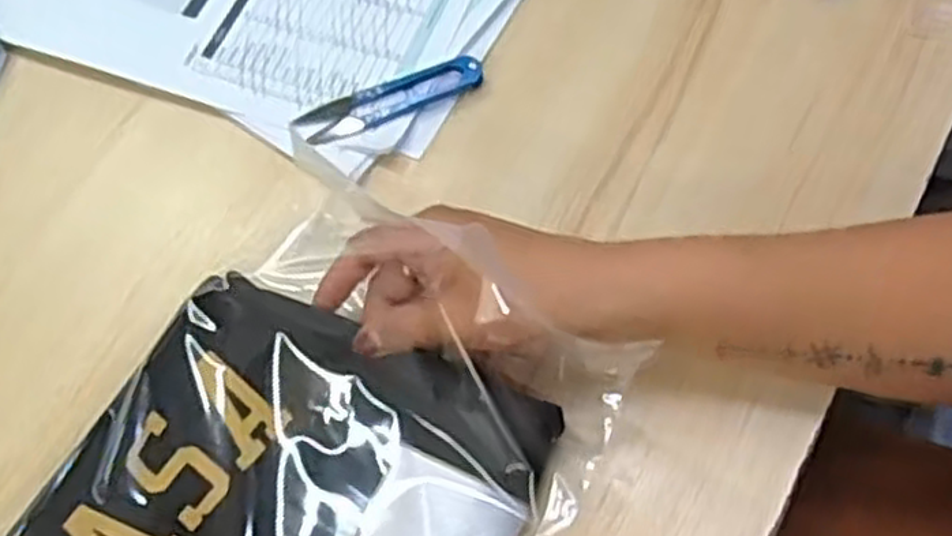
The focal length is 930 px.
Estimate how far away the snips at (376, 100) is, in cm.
50.1
